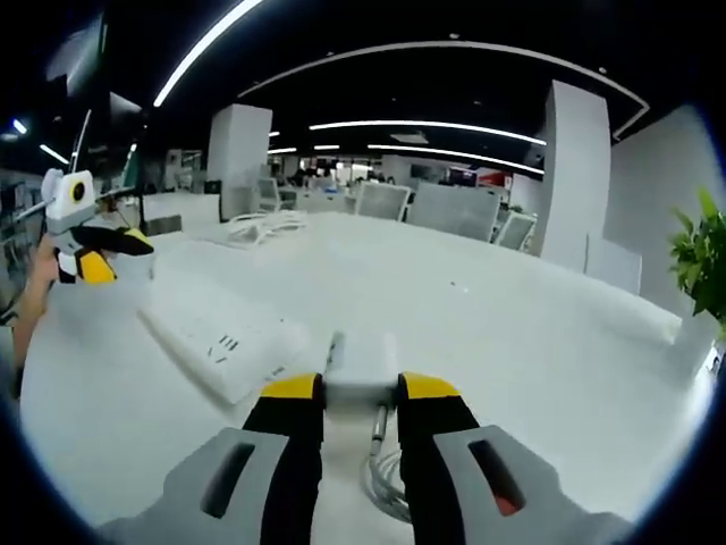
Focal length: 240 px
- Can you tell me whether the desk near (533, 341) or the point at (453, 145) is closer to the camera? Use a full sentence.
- Out of the desk near (533, 341) and the point at (453, 145), closest to the camera is the desk near (533, 341).
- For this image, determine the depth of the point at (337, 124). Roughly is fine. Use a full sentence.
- The point at (337, 124) sits 4.2 m from the camera.
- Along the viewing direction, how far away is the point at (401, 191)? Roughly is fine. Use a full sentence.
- The scene depth at the point at (401, 191) is 1.8 m.
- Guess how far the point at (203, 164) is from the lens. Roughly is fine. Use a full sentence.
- Measured from the camera, the point at (203, 164) is 4.0 m away.
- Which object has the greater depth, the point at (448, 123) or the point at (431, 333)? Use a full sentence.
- Of the two, the point at (448, 123) and the point at (431, 333), the farther is the point at (448, 123).
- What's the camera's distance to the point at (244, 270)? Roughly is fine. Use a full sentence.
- In camera coordinates, the point at (244, 270) has a depth of 0.4 m.
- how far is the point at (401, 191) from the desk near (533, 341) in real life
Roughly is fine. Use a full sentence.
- Measured in 3D, the distance from the desk near (533, 341) to the point at (401, 191) is 1.8 m.
